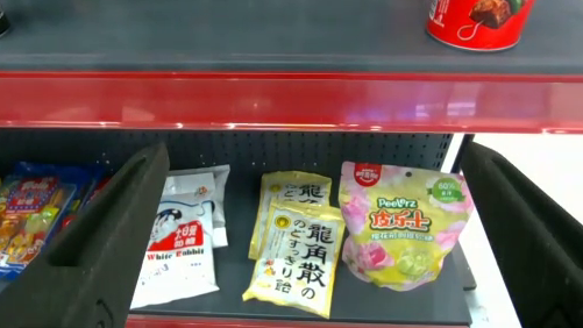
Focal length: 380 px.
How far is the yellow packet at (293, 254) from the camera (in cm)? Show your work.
True size ≈ 12.1 cm
Endpoints: (263, 248), (337, 264)
Apparent size = √((337 - 263)² + (264 - 248)²) = 76 px
Depth = focal length × true size / apparent size = 380 × 12.1 / 76 = 60.5 cm
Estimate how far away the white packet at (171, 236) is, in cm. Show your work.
True size ≈ 17.7 cm
Endpoints: (169, 195), (174, 299)
Apparent size = √((174 - 169)² + (299 - 195)²) = 104 px
Depth = focal length × true size / apparent size = 380 × 17.7 / 104 = 64.7 cm
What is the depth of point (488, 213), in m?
0.11
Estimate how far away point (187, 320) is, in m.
0.58
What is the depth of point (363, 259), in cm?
57.5
